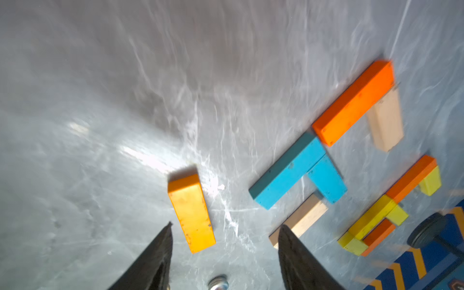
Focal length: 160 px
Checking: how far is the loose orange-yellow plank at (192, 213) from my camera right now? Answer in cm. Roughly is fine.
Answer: 16
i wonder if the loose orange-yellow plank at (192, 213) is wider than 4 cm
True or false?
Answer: false
